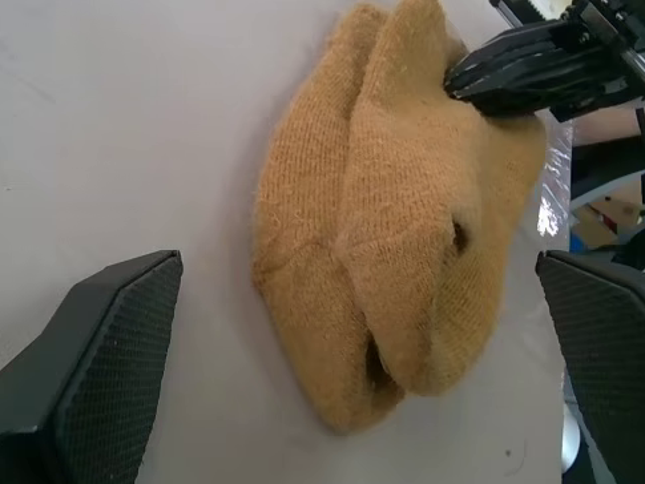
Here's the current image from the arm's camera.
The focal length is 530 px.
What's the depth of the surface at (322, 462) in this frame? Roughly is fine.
The surface at (322, 462) lies at roughly 11 centimetres from the camera.

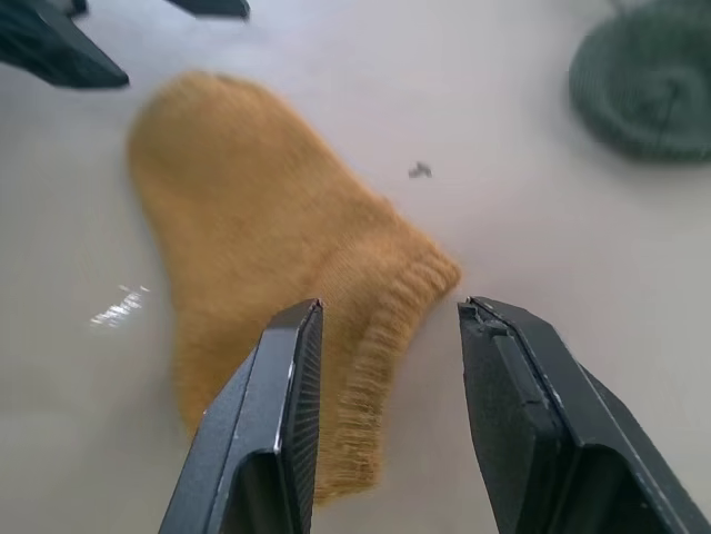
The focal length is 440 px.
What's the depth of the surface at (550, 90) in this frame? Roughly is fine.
The surface at (550, 90) lies at roughly 19 centimetres from the camera.

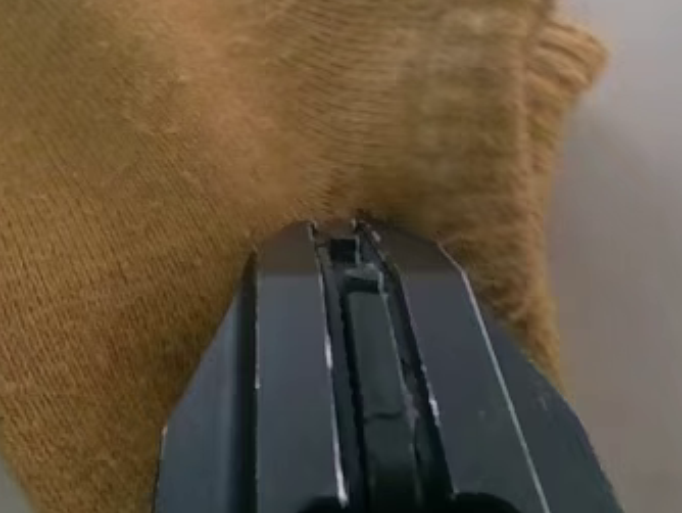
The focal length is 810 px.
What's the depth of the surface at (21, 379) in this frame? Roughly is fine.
The surface at (21, 379) lies at roughly 9 centimetres from the camera.

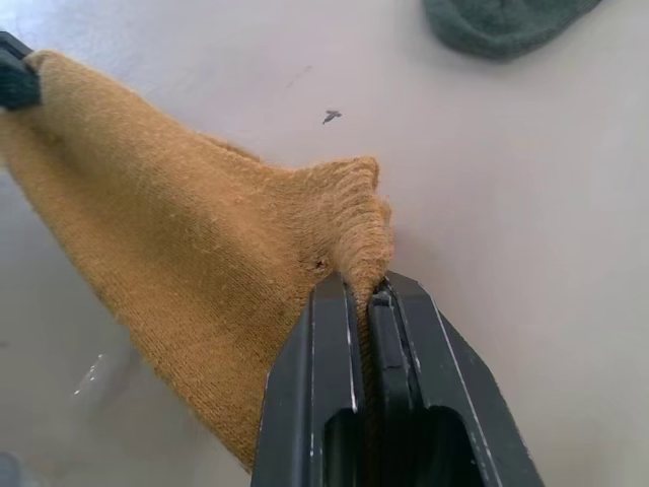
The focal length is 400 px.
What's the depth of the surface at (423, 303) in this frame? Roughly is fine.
The surface at (423, 303) lies at roughly 7 centimetres from the camera.

